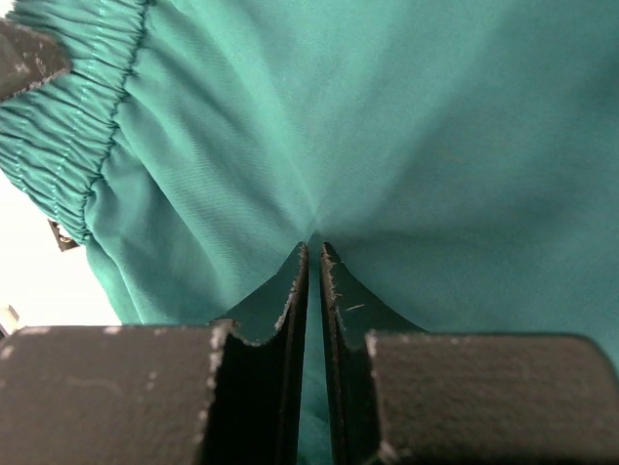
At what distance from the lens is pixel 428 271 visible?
0.13m

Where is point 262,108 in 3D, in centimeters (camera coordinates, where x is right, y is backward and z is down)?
(-1.8, -14.3, -4.6)

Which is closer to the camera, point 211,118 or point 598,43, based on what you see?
point 598,43

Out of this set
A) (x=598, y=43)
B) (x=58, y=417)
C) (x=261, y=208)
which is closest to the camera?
(x=58, y=417)

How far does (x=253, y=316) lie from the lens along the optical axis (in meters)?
0.08

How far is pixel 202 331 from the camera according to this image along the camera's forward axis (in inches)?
1.30

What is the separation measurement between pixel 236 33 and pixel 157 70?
0.132 ft

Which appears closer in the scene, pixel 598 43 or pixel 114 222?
pixel 598 43

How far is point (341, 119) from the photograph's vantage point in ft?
0.43

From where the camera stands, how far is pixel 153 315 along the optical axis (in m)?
0.17

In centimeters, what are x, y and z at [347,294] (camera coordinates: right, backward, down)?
(0.9, -9.4, 1.5)

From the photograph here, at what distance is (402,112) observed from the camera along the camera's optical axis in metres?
0.12

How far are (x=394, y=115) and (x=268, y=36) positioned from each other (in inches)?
2.12

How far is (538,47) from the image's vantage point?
0.349ft

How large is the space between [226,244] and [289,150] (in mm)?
46

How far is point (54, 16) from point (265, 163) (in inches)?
4.08

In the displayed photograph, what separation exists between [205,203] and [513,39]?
0.12 metres

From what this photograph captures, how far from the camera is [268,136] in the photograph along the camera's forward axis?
14.4 centimetres

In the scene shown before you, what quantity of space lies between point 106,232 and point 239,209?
7.0cm

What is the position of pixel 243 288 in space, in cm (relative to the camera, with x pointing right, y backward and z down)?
(-2.7, -15.6, 2.2)

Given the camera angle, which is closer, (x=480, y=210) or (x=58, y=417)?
(x=58, y=417)

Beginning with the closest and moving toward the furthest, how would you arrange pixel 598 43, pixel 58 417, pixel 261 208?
pixel 58 417 → pixel 598 43 → pixel 261 208

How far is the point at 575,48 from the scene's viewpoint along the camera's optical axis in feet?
0.34
